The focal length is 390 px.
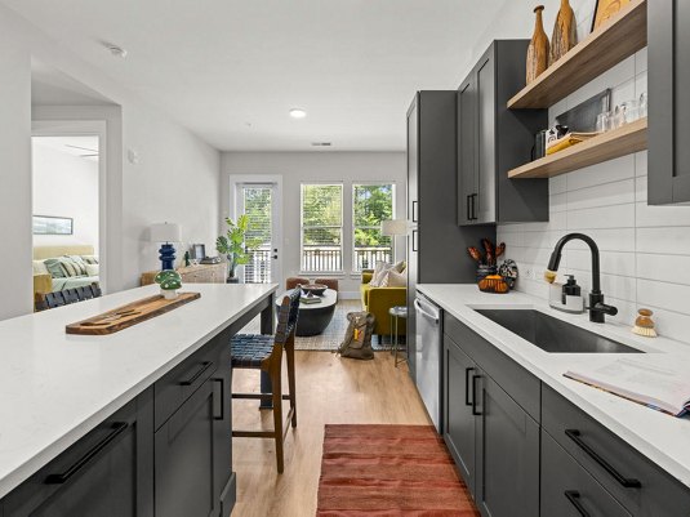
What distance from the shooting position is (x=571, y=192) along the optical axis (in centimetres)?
195

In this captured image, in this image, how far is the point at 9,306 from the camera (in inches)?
113

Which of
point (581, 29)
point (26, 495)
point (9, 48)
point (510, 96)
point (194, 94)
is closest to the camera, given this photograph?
point (26, 495)

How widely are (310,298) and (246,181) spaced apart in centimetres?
368

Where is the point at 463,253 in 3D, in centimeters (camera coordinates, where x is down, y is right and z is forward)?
(-4, 89, 290)

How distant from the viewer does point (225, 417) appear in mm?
1575

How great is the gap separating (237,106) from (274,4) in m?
2.35

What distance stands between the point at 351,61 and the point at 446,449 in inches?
132

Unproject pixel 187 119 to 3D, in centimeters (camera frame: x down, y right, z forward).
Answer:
(-199, -224, 554)

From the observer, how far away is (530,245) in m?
2.39

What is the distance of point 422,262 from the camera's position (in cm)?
288

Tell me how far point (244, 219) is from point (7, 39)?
4466 mm

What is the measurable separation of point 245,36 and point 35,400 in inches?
130

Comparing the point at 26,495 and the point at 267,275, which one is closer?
the point at 26,495

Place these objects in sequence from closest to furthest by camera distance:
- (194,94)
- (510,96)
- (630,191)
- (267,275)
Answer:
(630,191)
(510,96)
(194,94)
(267,275)

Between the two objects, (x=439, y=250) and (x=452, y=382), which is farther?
(x=439, y=250)

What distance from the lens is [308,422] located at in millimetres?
2620

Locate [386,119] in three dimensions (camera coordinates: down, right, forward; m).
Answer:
(-1.97, 0.58, 5.50)

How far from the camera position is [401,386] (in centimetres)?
322

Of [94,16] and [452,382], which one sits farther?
[94,16]

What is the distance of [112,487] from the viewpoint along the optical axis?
32.6 inches

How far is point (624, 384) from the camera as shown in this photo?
2.84ft

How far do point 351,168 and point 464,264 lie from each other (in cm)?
510
